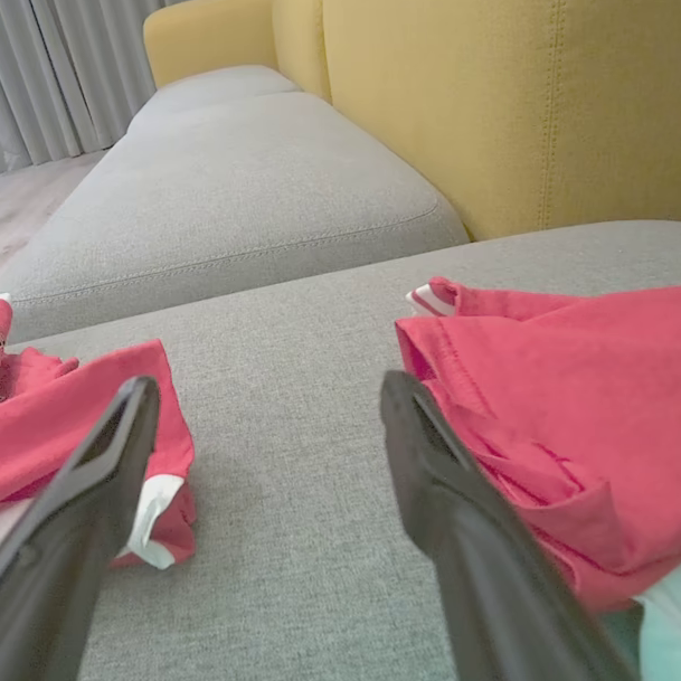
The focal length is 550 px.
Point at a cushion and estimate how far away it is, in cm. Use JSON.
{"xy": [244, 198], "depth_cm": 64.6}
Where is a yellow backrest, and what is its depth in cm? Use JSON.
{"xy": [587, 49], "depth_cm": 44.7}
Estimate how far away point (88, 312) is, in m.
0.589
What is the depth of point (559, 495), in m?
0.149
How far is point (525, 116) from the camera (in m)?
0.505
